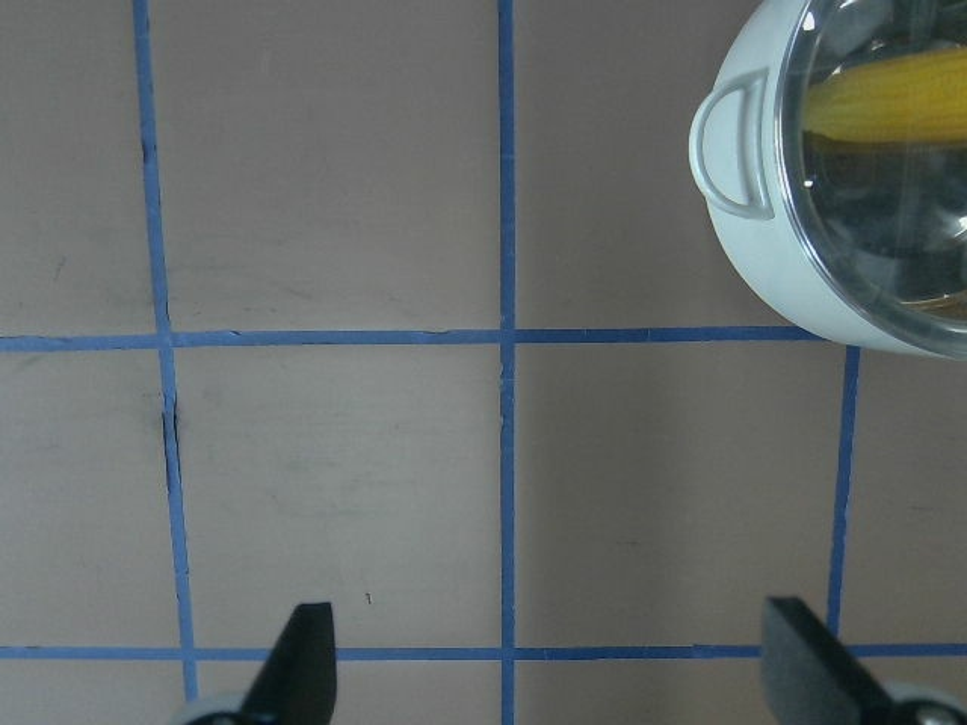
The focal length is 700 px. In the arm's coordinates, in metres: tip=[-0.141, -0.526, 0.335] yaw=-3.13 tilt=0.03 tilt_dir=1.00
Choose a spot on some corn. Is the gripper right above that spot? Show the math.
Corn: pixel (908, 98)
Going straight down, the gripper lands at: (514, 383)
Error right in the picture ≈ 0.211 m
Error up in the picture ≈ 0.169 m
Picture right, in the arm's axes = (cos(yaw), sin(yaw)) = (cos(-3.13), sin(-3.13)) = (-1.000, -0.012)
Picture up, in the arm's axes = (-sin(yaw), cos(yaw)) = (0.012, -1.000)
Move = error right × picture right + error up × picture up = 0.211 × (-1.000, -0.012) + 0.169 × (0.012, -1.000) = (-0.209, -0.172) m
Goal = tip + move = (-0.141, -0.526) + (-0.209, -0.172) = (-0.350, -0.698) m
Length of the move = √((-0.209)² + (-0.172)²) = 0.271 m
Lined up (within 0.02 m)? 0.271 ≥ 0.02, so no
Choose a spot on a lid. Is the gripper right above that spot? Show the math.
Lid: pixel (871, 114)
Going straight down, the gripper lands at: (514, 383)
Error right in the picture ≈ 0.193 m
Error up in the picture ≈ 0.162 m
Picture right, in the arm's axes = (cos(yaw), sin(yaw)) = (cos(-3.13), sin(-3.13)) = (-1.000, -0.012)
Picture up, in the arm's axes = (-sin(yaw), cos(yaw)) = (0.012, -1.000)
Move = error right × picture right + error up × picture up = 0.193 × (-1.000, -0.012) + 0.162 × (0.012, -1.000) = (-0.191, -0.164) m
Goal = tip + move = (-0.141, -0.526) + (-0.191, -0.164) = (-0.332, -0.690) m
Length of the move = √((-0.191)² + (-0.164)²) = 0.252 m
Lined up (within 0.02 m)? 0.252 ≥ 0.02, so no
